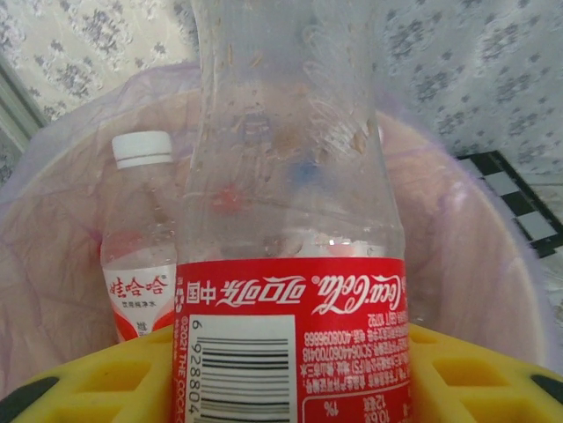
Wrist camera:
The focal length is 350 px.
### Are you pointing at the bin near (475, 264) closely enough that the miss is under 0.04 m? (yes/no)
no

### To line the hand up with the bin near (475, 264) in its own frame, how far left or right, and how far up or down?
It's 9.7 cm right and 3.1 cm down in the gripper's frame.

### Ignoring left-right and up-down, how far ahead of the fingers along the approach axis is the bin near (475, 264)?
Around 8.3 cm to go.

